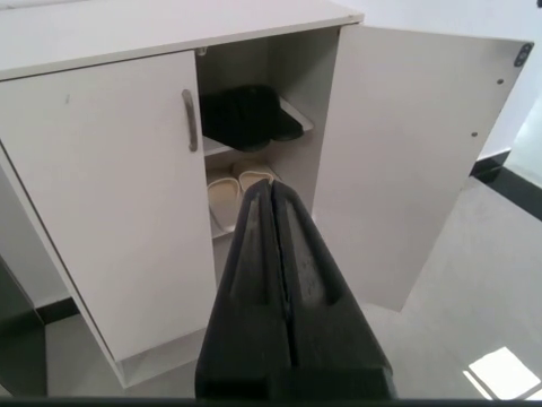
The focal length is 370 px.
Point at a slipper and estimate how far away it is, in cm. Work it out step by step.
Location: (250, 171)
Edges: (237, 178), (269, 167)
Apparent size = √((269 - 237)² + (178 - 167)²) = 34 px
Physical size ≈ 8.3 cm
Depth = focal length × physical size / apparent size = 370 × 8.3 / 34 = 90.3 cm
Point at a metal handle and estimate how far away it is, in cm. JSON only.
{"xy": [188, 92], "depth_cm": 47.2}
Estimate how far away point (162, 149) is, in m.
0.510
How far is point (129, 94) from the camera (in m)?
0.444
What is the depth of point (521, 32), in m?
1.097
